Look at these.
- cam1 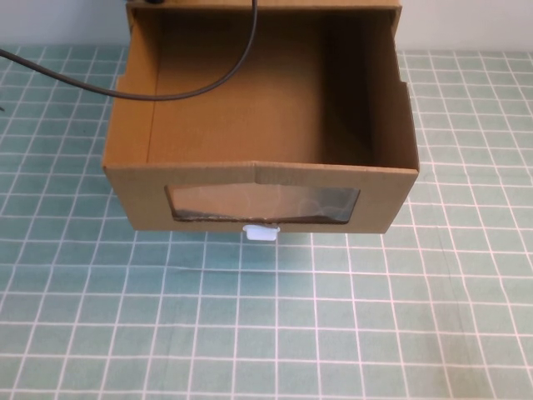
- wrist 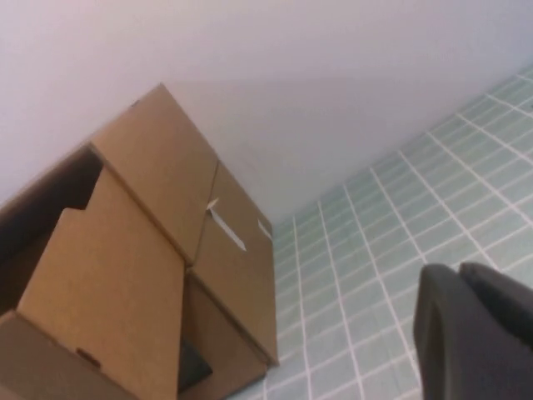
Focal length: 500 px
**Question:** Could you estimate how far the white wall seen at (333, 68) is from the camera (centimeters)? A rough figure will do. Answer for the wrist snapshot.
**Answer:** Looks like 75 centimetres.

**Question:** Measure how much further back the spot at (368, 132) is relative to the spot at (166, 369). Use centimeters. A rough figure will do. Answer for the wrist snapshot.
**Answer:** It's 45 centimetres deeper.

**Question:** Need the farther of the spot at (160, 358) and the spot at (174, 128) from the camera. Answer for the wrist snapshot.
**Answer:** The spot at (174, 128) is the farther one.

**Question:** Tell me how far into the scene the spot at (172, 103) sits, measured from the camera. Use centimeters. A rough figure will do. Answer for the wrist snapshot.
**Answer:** 74 centimetres or so.

